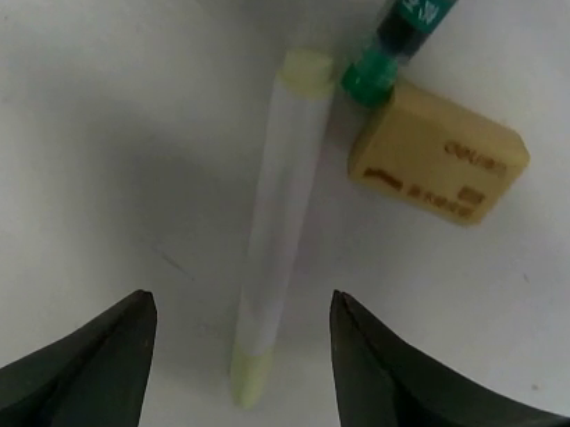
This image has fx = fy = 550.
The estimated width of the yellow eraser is 23 millimeters.
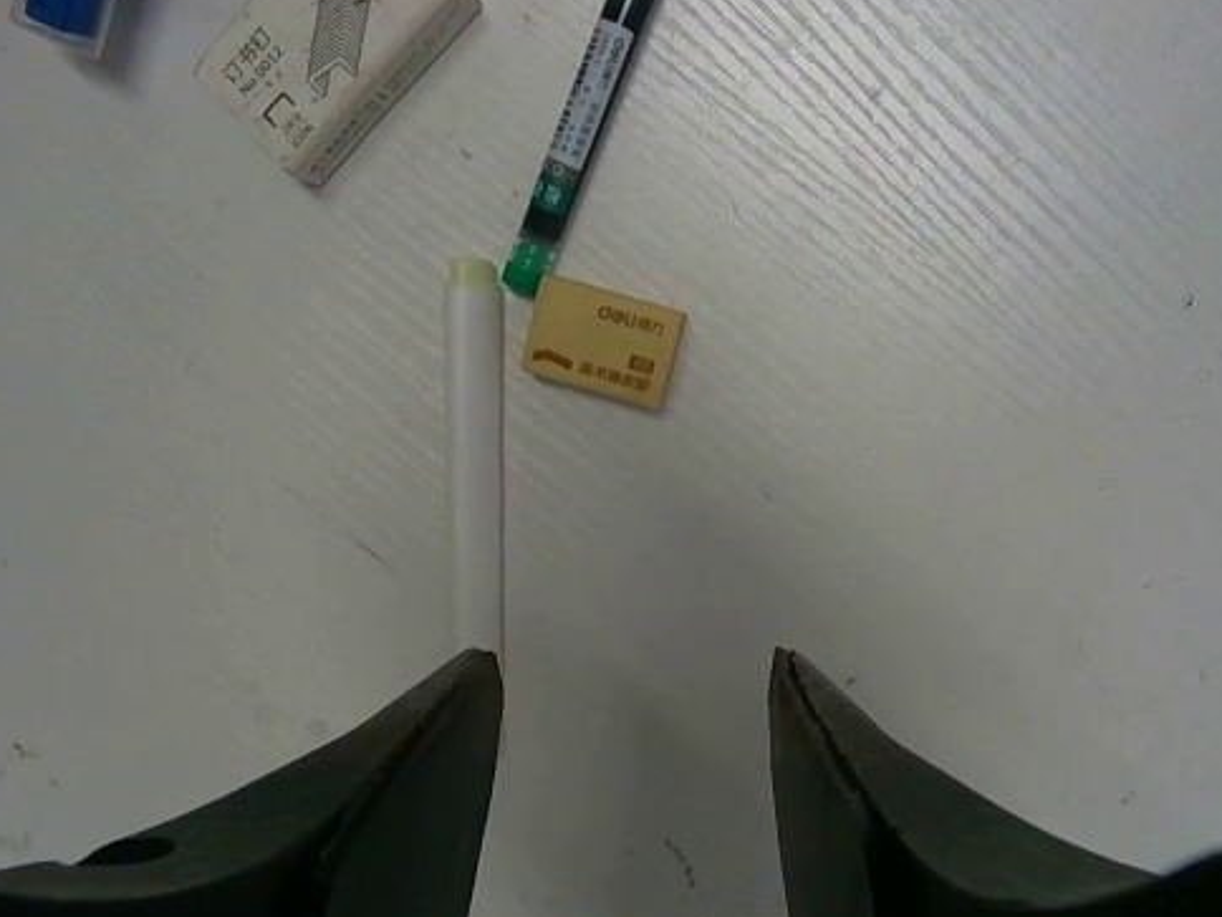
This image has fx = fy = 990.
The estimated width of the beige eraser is 21 millimeters.
